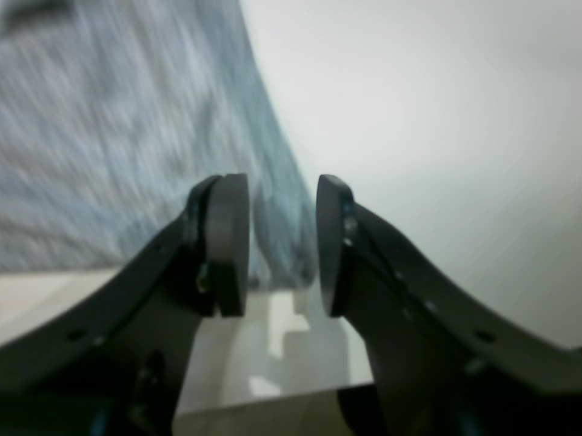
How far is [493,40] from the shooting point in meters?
0.172

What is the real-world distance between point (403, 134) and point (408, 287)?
0.120m

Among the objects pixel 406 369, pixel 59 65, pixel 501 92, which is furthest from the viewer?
pixel 501 92

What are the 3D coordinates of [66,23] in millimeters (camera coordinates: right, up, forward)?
(-84, 73, 126)

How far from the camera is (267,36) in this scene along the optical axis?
14.2cm

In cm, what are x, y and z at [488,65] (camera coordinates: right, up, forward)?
(10.5, 8.1, 17.3)

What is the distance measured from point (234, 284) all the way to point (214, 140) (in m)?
0.076

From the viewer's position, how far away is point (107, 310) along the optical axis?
61mm

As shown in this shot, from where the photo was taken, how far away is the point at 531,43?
7.03 inches

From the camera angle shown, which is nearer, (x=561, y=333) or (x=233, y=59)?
(x=233, y=59)

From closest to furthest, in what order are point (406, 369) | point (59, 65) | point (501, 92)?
point (406, 369) < point (59, 65) < point (501, 92)

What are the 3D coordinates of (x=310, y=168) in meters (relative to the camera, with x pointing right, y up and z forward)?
(0.009, 0.023, 0.155)

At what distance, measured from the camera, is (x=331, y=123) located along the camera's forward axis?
0.155 metres

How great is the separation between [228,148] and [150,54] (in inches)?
1.85

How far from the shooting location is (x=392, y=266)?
0.232ft

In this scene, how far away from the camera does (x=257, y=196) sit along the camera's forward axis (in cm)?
15.0

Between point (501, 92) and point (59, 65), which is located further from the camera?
point (501, 92)

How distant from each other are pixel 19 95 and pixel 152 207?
0.061 m

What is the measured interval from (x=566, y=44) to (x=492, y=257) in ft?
0.426

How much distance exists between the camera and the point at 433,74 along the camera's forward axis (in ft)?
0.542

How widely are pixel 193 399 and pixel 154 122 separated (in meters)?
0.121

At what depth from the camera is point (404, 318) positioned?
0.210ft
